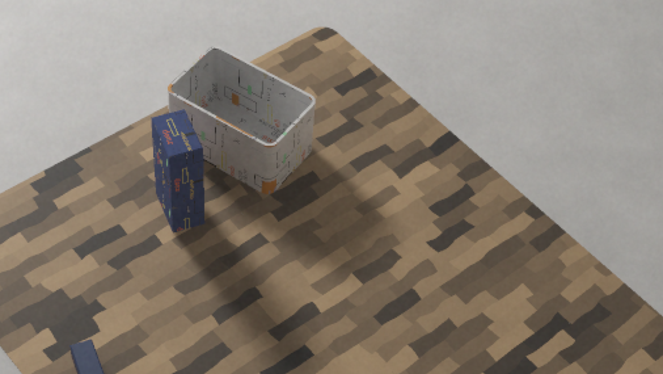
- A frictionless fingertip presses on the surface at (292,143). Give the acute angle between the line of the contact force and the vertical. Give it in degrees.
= 90
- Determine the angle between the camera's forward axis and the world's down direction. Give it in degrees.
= 40
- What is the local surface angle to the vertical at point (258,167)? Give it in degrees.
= 0
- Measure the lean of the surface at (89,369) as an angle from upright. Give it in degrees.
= 90
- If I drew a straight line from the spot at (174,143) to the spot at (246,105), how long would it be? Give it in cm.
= 13
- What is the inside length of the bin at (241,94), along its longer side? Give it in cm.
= 9
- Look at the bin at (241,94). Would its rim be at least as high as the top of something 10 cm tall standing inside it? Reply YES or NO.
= NO.
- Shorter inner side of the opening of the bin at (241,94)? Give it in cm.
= 5
